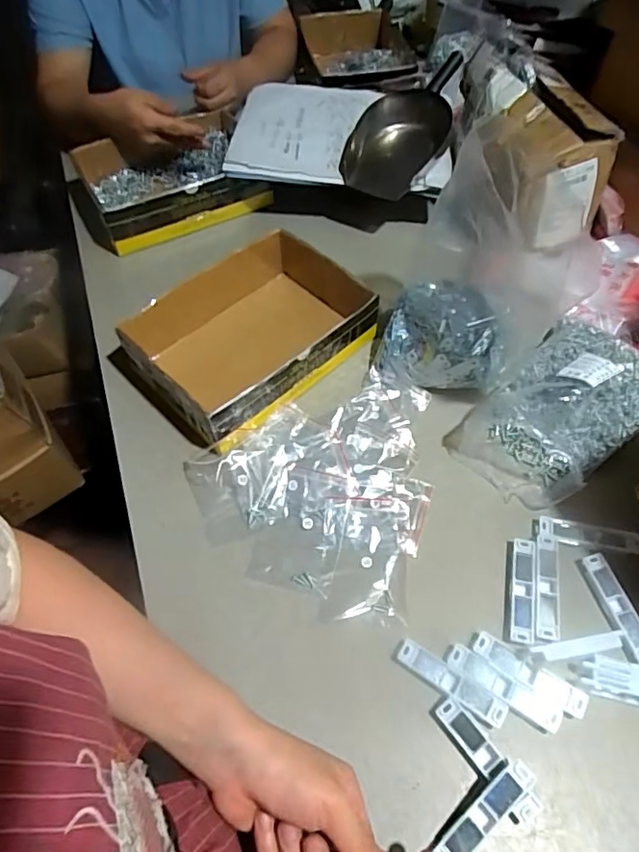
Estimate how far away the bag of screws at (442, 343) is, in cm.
64.8
